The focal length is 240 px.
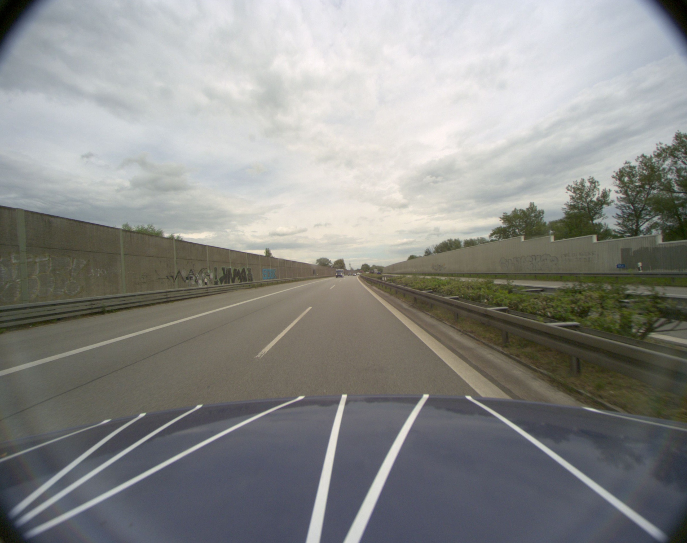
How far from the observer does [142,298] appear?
12219 mm

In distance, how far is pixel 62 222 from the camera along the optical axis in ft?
34.3

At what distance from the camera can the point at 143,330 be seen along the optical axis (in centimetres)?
761

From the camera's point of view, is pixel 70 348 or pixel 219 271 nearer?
pixel 70 348

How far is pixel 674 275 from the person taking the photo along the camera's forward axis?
494 inches

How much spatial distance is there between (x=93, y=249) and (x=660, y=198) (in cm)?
5760

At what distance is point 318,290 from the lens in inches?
871

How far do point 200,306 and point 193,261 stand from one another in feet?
27.2

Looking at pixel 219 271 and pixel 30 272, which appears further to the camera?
pixel 219 271

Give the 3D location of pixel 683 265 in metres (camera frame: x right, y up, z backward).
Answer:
(19.12, 0.49, -13.62)

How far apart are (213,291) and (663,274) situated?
27.8 m

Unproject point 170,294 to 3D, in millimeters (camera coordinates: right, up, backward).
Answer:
(-10231, -1182, -14150)

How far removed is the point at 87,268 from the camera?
1136 centimetres

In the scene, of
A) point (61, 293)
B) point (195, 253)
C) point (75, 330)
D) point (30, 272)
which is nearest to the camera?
point (75, 330)

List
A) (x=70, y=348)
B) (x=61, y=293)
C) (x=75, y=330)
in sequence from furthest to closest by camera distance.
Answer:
1. (x=61, y=293)
2. (x=75, y=330)
3. (x=70, y=348)

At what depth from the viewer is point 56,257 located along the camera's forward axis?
1016cm

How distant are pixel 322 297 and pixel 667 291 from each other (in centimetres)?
1715

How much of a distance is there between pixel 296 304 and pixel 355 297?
14.4ft

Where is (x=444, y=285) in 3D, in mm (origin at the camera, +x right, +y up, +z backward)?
(3817, -422, -9219)

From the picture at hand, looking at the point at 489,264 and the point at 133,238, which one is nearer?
the point at 133,238

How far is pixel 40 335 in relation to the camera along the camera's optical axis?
720 centimetres

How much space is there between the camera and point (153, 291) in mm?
15047

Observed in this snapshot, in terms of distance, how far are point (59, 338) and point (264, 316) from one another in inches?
218
